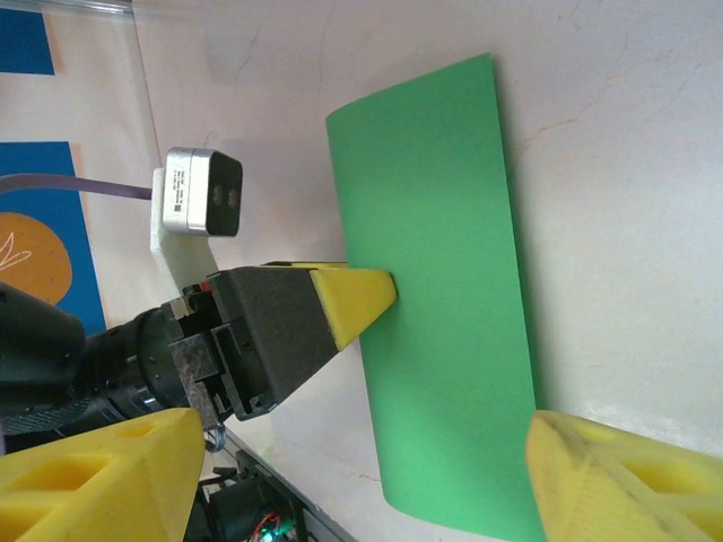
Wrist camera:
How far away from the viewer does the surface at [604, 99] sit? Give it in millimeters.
It's roughly 144mm from the lens.

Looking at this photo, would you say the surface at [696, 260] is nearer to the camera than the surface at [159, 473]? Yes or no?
No.

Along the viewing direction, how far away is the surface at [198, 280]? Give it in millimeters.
The depth is 233mm.

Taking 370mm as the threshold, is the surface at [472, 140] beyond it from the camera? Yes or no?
No.

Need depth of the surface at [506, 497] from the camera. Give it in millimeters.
Approximately 193mm.

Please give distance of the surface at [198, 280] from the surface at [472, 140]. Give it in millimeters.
approx 153mm

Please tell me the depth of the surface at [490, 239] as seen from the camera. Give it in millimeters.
182mm from the camera.

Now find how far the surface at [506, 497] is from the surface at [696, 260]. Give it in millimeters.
Somewhere around 126mm.

